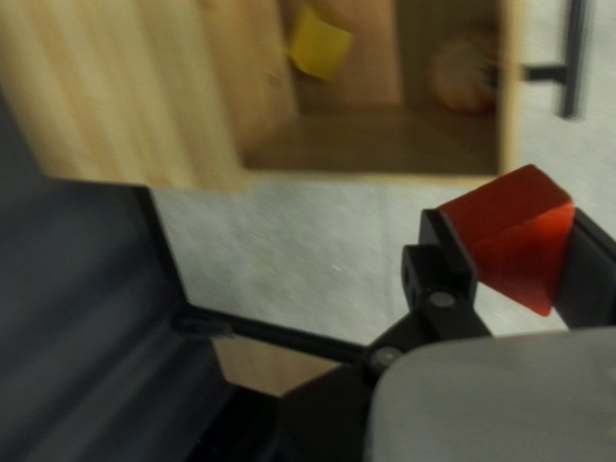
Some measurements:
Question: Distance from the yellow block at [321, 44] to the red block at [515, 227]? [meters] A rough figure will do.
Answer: It's about 0.28 meters.

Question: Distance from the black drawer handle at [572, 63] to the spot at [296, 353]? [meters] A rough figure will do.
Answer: It's about 0.49 meters.

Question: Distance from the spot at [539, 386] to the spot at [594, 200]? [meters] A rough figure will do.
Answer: It's about 0.35 meters.

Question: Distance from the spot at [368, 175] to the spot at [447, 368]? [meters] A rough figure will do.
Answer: It's about 0.20 meters.

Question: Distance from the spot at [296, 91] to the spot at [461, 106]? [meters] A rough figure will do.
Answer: It's about 0.14 meters.

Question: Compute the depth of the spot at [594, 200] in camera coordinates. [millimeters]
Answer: Looks like 356 millimeters.

